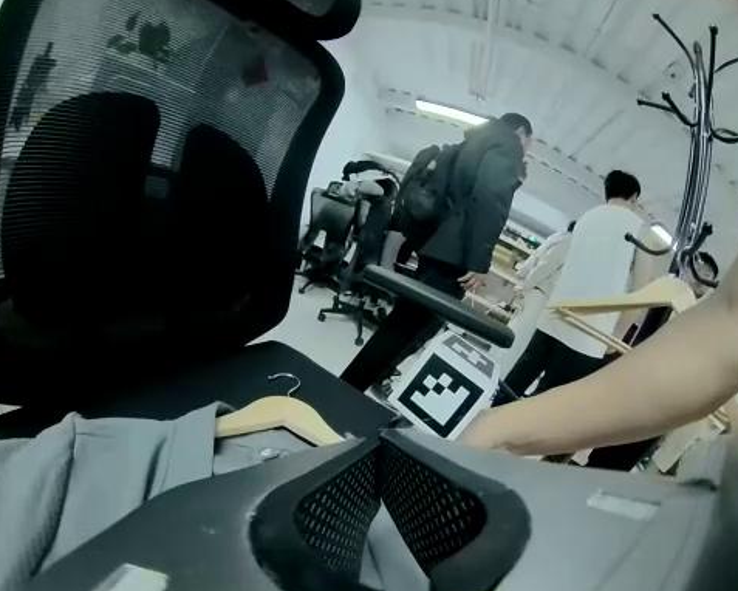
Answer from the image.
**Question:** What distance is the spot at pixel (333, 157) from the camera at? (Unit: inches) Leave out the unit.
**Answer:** 99.4

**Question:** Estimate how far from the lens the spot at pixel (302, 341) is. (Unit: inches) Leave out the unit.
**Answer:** 61.5

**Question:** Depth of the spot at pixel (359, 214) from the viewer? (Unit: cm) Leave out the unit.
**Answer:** 178.3

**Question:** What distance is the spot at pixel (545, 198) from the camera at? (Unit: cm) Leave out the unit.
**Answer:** 273.7

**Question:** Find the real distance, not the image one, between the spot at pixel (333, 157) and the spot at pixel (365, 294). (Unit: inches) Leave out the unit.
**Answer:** 72.7

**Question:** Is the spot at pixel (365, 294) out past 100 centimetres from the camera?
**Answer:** Yep.

